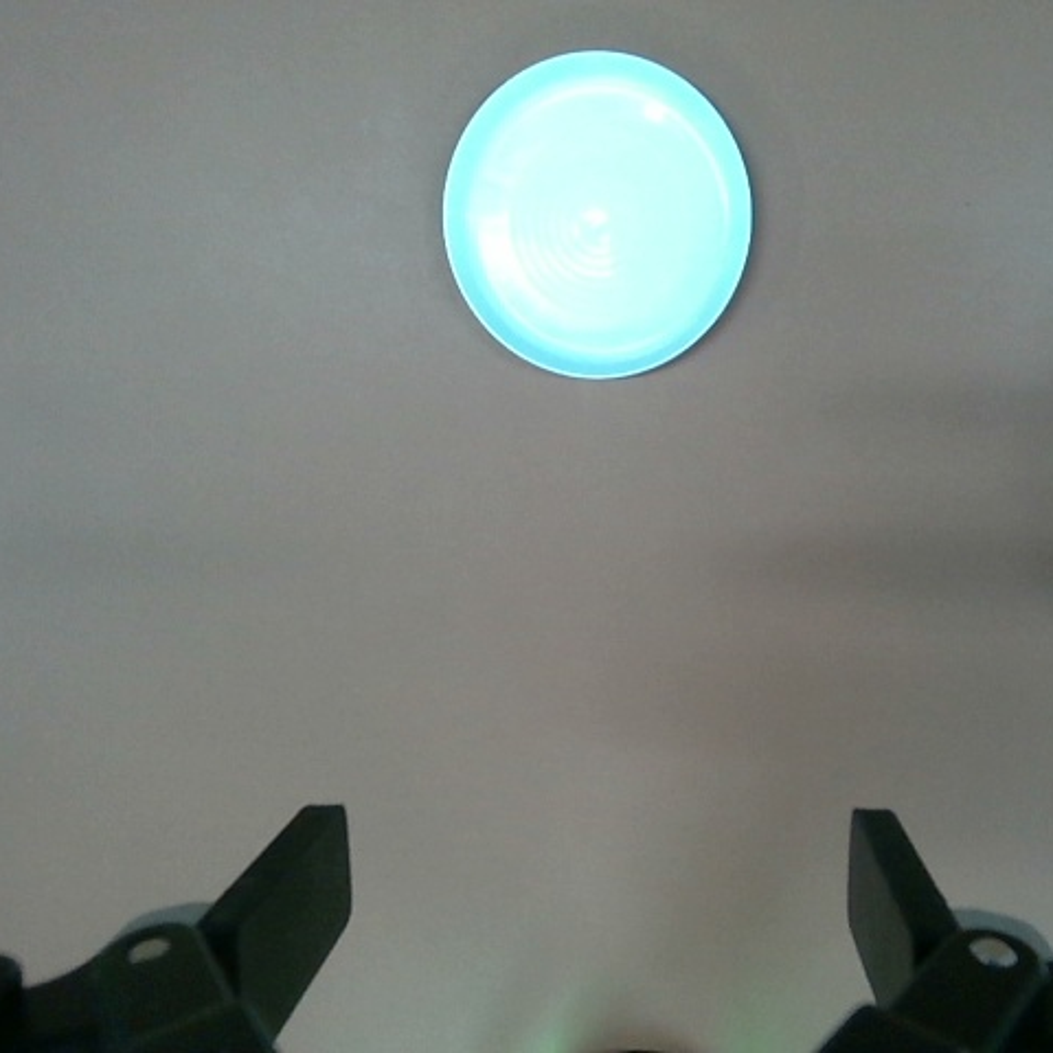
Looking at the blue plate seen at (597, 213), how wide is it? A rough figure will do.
Approximately 19 cm

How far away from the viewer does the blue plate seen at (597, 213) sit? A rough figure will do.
Approximately 52 cm

